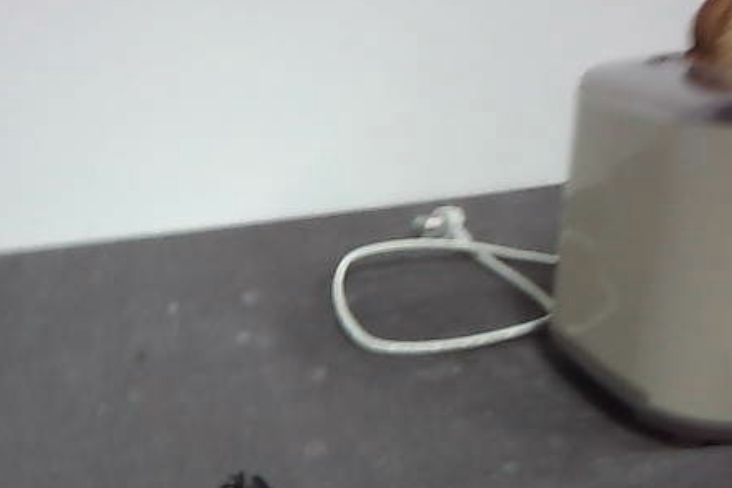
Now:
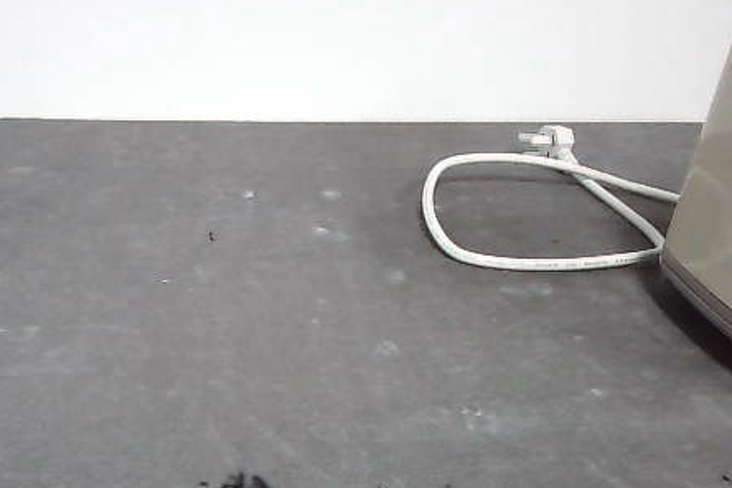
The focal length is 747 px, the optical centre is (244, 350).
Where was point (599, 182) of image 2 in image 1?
[490, 255]
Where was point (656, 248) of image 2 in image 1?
[548, 315]
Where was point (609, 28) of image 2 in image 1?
[481, 112]
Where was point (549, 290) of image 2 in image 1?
[457, 370]
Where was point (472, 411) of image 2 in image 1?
out of view
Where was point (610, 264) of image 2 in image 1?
[509, 336]
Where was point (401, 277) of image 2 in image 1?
[322, 374]
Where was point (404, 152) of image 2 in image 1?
[312, 247]
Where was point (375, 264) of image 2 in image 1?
[297, 365]
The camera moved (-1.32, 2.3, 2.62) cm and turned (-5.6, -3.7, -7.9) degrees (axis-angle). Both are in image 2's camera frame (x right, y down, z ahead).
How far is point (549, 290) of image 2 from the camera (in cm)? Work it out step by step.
Match in image 1: (457, 370)
Lens distortion: small
With the camera's turn undone = (457, 370) rotated by (5.6, 3.7, 7.9) degrees = (510, 330)
Shift in y = 330 - 290 = 40 px
Pixels from centre = 330 - 350 = -20 px
Depth = (focal length * move down - pixels from centre * move ahead) / shift = (747 * 2.3 - (-20) * 2.62) / 40 = (1718.1 - (-52.4)) / 40 = 1770.5 / 40 = 44.3 cm
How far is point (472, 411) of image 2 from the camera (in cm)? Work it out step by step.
Match in image 1: out of view, so can't triangulate
Depth: about 35.1 cm
